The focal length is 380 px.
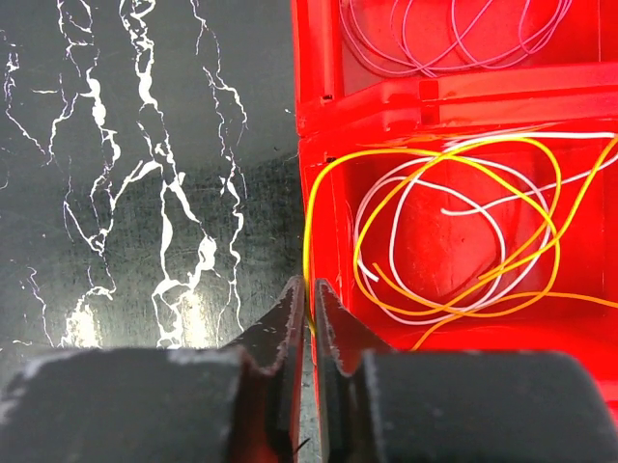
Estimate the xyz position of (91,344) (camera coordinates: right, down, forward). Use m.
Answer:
(-0.145, 0.072, 0.246)

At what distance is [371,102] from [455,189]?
93 millimetres

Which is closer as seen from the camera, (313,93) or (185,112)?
(313,93)

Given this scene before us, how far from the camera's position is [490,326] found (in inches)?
8.43

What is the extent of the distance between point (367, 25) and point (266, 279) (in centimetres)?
16.0

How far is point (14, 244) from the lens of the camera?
9.63 inches

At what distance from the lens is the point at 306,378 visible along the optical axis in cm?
9.3

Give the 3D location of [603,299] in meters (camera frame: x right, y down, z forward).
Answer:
(0.166, 0.036, 0.213)

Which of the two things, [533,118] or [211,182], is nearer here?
[533,118]

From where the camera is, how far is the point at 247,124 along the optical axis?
228mm

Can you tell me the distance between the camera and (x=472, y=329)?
213 mm

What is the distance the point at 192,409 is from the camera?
3.1 cm

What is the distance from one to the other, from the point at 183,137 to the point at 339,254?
12.4cm

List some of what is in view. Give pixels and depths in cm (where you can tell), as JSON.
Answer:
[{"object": "yellow cable", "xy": [435, 154]}, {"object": "red bin", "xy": [386, 96], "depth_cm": 14.5}]

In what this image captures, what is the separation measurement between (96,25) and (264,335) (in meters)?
0.24

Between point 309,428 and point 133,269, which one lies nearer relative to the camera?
point 309,428

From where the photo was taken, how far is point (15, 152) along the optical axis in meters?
0.24

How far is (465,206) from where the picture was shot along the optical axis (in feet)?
0.71
